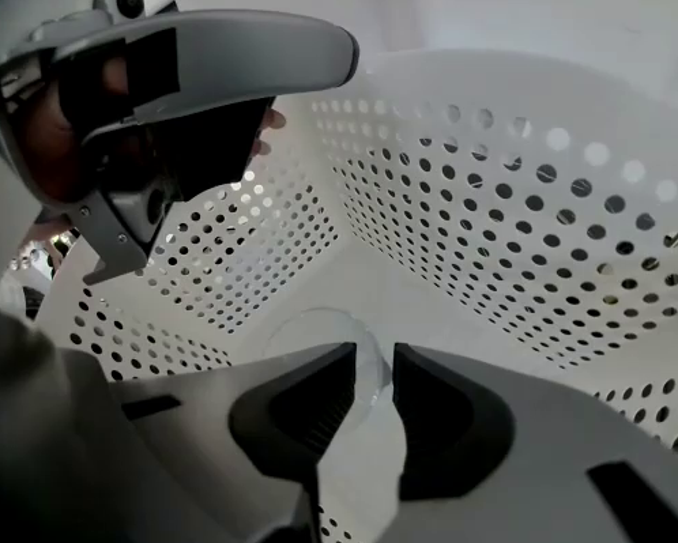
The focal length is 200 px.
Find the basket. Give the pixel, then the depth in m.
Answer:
[526, 214], 0.071 m

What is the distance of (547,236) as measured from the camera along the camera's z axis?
0.222ft

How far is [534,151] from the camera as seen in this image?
0.05m

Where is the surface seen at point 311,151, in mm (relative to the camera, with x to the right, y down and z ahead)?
(-33, -124, 196)

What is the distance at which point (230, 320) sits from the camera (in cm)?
26.2

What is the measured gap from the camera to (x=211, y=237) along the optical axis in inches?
7.81

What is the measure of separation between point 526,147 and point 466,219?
0.06m

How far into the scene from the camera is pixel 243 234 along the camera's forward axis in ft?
0.71

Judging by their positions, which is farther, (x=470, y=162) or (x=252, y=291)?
(x=252, y=291)

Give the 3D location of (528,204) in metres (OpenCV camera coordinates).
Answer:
(0.088, -0.029, 0.067)

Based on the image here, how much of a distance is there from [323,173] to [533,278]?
21.5 centimetres

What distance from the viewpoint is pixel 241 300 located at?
0.26 meters

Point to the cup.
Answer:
[302, 327]

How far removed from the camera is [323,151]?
18.9cm

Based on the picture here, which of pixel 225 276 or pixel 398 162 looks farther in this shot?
pixel 225 276

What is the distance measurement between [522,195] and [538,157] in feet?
0.07

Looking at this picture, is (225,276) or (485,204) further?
(225,276)

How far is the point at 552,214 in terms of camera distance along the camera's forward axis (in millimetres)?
59
